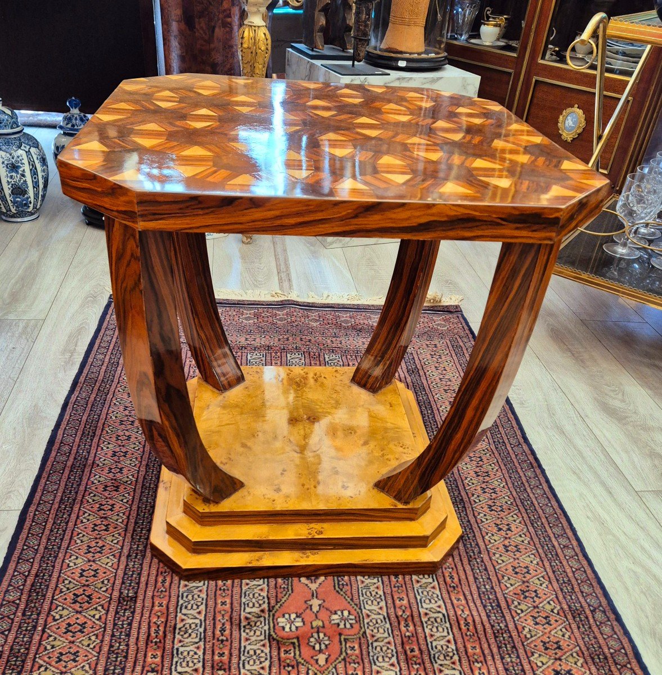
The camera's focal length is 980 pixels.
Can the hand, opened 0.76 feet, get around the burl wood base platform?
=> No
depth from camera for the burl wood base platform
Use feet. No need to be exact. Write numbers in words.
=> Five feet
